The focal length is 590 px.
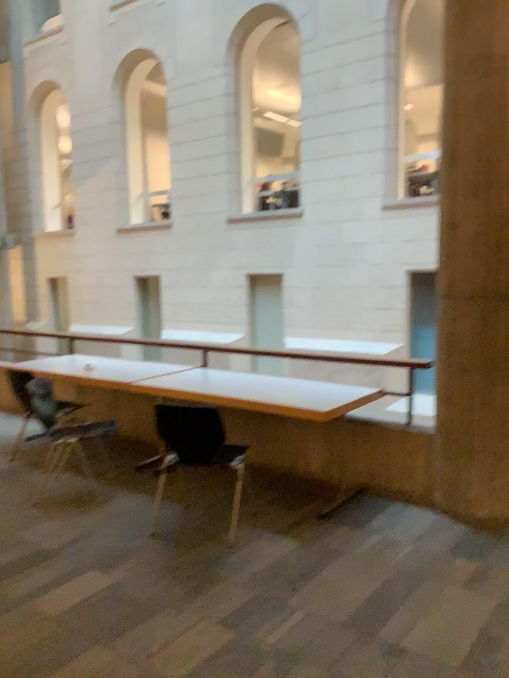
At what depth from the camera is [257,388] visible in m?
4.14

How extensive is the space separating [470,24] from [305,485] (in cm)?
313

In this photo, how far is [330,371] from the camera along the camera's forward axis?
4.87 m

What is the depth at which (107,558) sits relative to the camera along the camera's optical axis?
326 cm

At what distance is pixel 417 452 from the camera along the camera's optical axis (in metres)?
3.90

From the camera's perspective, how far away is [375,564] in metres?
3.15

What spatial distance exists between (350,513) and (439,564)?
2.56 feet

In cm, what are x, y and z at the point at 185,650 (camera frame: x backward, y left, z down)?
(-244, 29, 129)

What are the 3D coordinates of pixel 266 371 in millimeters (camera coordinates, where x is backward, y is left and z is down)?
(-4798, -97, 263)

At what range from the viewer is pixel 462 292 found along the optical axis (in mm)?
3524

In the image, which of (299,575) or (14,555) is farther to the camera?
(14,555)

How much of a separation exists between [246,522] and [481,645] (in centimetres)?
161

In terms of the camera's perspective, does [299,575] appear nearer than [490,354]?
Yes

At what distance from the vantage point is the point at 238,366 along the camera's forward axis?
4948 millimetres

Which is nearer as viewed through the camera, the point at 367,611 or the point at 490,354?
the point at 367,611

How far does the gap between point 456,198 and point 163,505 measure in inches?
106

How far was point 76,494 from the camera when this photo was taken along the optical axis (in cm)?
412

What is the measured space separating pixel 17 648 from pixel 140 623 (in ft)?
1.68

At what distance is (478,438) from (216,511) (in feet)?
5.64

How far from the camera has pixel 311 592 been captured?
2.87 meters

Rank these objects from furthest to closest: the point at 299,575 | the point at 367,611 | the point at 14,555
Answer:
the point at 14,555
the point at 299,575
the point at 367,611

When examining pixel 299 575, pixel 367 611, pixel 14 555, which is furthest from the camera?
pixel 14 555

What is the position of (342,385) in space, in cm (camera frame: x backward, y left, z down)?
(-423, -62, 33)
